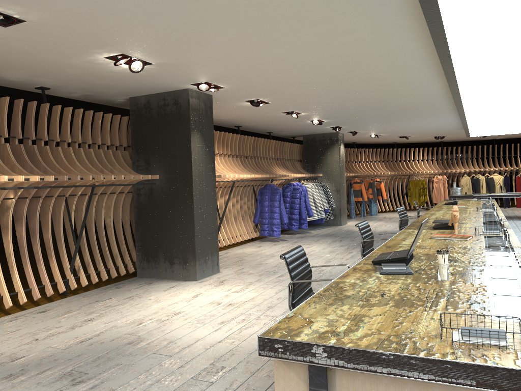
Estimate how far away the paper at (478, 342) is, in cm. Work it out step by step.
Edges: (453, 340), (506, 343)
Real size ≈ 20.5 cm
Size in pixels = √((506 - 453)² + (343 - 340)²) = 53 px
Focal length ≈ 450 px
Depth = focal length × real size / size in pixels = 450 × 20.5 / 53 = 174.1 cm
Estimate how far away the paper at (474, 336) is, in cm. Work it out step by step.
Edges: (453, 333), (495, 337)
Real size ≈ 16.4 cm
Size in pixels = √((495 - 453)² + (337 - 333)²) = 42 px
Depth = focal length × real size / size in pixels = 450 × 16.4 / 42 = 175.7 cm
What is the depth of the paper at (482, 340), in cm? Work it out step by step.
Edges: (452, 333), (506, 338)
Real size ≈ 21.0 cm
Size in pixels = √((506 - 452)² + (338 - 333)²) = 54 px
Depth = focal length × real size / size in pixels = 450 × 21.0 / 54 = 175.0 cm
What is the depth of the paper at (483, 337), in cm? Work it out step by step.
Edges: (452, 333), (506, 338)
Real size ≈ 20.9 cm
Size in pixels = √((506 - 452)² + (338 - 333)²) = 54 px
Depth = focal length × real size / size in pixels = 450 × 20.9 / 54 = 174.2 cm
